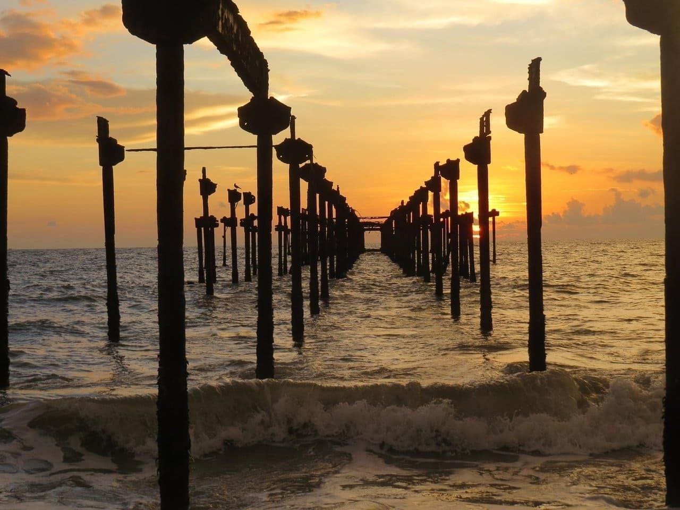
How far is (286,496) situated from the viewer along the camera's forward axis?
5590 mm

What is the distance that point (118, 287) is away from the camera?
1326 inches

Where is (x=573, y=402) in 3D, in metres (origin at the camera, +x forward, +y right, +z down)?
(7.93, 2.49, 1.57)

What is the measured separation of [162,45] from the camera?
13.7 feet

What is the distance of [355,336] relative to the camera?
1468cm

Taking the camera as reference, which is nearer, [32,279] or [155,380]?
[155,380]

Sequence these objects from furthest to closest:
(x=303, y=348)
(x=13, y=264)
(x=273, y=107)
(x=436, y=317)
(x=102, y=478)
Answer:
(x=13, y=264), (x=436, y=317), (x=303, y=348), (x=273, y=107), (x=102, y=478)

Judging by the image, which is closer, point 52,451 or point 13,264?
point 52,451

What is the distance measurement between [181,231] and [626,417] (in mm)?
5332

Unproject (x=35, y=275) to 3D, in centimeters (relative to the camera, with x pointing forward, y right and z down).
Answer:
(4644, -1898, 131)

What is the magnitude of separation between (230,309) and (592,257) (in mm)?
57187

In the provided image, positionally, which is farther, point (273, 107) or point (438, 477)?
point (273, 107)

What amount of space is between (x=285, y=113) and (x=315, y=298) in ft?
31.7

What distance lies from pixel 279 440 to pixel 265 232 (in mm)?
2658

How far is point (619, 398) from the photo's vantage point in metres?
7.73

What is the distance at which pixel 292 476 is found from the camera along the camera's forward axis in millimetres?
6184

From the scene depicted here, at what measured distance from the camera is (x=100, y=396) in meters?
8.66

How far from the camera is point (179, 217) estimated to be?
425 centimetres

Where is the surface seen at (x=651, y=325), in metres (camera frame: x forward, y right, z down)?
(16.41, 6.85, 1.56)

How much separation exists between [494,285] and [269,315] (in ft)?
80.9

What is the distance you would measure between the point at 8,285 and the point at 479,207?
8617 millimetres

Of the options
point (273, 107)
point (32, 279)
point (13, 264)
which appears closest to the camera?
point (273, 107)

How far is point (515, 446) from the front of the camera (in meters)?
7.15
